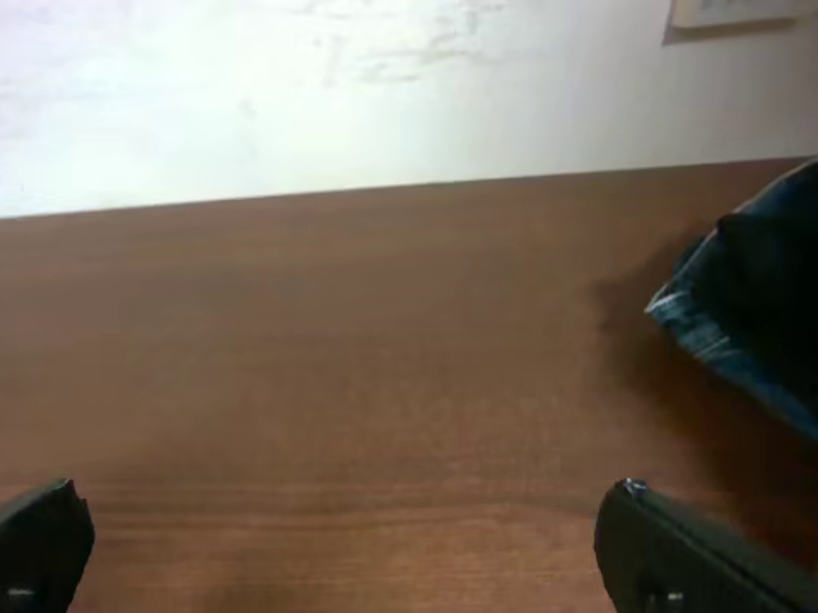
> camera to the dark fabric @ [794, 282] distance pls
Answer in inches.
12.9 inches
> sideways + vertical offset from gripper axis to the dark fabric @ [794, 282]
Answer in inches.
10.7 inches to the right, 2.1 inches down
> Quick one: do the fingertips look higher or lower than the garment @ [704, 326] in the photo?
Lower
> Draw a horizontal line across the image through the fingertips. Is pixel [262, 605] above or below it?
Below
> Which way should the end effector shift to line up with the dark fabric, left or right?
Right
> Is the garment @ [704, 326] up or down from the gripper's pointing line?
Down
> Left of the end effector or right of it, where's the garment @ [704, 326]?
Right
